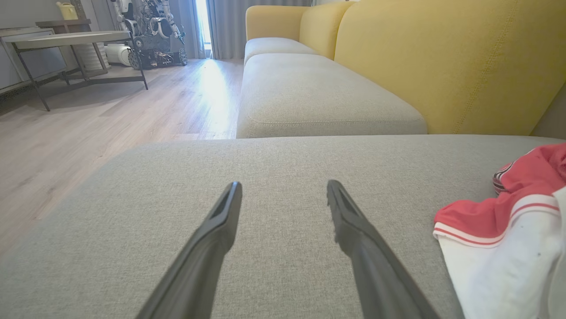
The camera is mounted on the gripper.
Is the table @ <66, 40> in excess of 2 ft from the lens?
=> yes
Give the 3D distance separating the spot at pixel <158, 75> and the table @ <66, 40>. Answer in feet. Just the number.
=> 3.2
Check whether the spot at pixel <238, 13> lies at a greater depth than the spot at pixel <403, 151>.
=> yes
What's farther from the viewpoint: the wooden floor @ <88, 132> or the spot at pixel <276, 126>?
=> wooden floor @ <88, 132>
